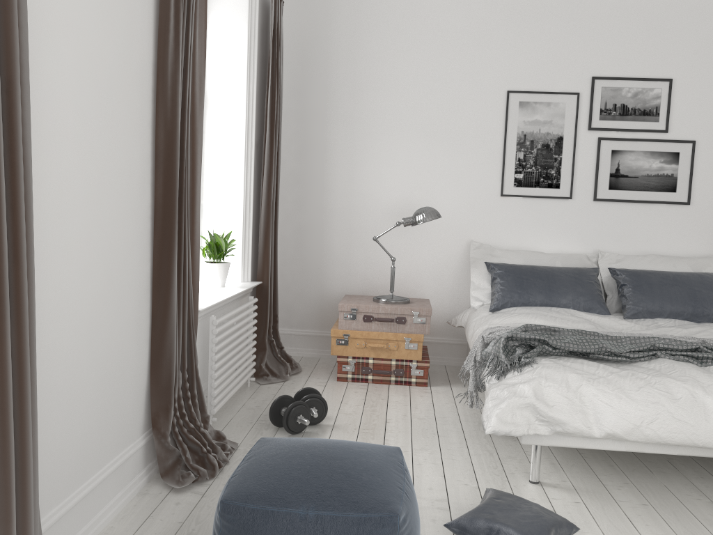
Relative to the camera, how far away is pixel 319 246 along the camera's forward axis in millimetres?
4985

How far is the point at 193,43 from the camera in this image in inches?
109

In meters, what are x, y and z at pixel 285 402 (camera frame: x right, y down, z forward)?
(-0.39, 0.74, 3.37)

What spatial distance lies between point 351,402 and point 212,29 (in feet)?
8.53

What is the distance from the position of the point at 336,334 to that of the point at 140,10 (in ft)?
8.23

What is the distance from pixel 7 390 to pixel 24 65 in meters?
0.76

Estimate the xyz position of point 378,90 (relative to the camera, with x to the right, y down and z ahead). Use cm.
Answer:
(17, -139, 485)

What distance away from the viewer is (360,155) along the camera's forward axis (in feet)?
16.1

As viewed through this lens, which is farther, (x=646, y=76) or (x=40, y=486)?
(x=646, y=76)

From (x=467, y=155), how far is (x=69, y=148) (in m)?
3.44

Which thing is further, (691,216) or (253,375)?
(691,216)

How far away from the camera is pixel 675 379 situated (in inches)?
107

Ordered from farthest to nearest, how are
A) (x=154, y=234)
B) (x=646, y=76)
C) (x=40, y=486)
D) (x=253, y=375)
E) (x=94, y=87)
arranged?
(x=646, y=76) → (x=253, y=375) → (x=154, y=234) → (x=94, y=87) → (x=40, y=486)

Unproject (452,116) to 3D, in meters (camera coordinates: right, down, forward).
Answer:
(0.75, -1.18, 4.82)

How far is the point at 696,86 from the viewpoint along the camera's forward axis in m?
4.67

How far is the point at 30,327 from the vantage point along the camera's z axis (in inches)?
60.7

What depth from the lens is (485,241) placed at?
16.0 ft

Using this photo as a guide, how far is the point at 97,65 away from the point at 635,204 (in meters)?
4.06

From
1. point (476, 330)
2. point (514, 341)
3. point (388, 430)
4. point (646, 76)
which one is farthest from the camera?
point (646, 76)

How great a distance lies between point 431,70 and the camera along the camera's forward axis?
4806 mm

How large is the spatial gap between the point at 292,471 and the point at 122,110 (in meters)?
1.43

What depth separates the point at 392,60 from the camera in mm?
4824

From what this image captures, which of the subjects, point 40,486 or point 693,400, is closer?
point 40,486
